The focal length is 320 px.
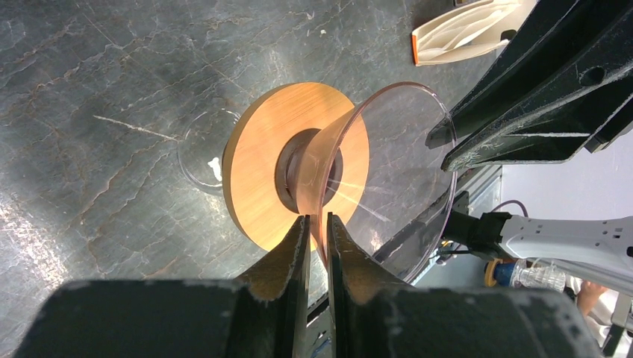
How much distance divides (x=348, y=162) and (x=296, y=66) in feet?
0.65

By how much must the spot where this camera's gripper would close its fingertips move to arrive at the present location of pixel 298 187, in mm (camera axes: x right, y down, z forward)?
(-12, -14, 43)

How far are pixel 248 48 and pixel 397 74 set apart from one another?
0.26 metres

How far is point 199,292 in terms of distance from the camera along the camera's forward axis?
0.107 feet

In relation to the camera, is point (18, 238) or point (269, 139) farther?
point (18, 238)

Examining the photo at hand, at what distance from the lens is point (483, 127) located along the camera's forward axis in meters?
0.18

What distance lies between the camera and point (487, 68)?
0.69 m

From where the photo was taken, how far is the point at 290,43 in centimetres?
35.7

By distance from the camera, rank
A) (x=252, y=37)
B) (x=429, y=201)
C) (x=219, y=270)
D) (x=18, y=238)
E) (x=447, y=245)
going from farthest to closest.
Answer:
(x=447, y=245) > (x=219, y=270) > (x=252, y=37) > (x=18, y=238) > (x=429, y=201)

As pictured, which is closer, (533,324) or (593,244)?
(533,324)

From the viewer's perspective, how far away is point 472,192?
771mm

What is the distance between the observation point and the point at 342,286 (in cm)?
7.3

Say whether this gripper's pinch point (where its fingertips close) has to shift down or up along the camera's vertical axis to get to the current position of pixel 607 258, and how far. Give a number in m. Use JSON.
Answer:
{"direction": "down", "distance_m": 0.085}

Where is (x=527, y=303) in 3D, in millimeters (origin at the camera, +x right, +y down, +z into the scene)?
(21, 12, 32)

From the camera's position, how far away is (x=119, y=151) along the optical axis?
26.9 cm

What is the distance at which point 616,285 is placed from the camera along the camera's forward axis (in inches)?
28.93

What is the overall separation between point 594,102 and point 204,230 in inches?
12.93

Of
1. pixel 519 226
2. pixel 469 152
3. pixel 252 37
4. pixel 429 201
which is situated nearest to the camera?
pixel 469 152

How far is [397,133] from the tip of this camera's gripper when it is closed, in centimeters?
8.1

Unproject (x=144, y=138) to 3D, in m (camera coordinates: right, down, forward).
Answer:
(-0.155, -0.036, 0.280)

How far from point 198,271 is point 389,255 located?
0.735ft

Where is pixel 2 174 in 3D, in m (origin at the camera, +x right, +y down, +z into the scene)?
(-0.224, -0.003, 0.225)

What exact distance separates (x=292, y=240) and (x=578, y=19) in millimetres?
177

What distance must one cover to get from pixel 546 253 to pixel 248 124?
1.734 ft

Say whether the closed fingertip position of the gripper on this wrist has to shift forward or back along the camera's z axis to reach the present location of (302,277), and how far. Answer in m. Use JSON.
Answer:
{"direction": "back", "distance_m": 0.061}

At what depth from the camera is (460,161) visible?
0.19 metres

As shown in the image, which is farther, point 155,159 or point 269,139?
point 155,159
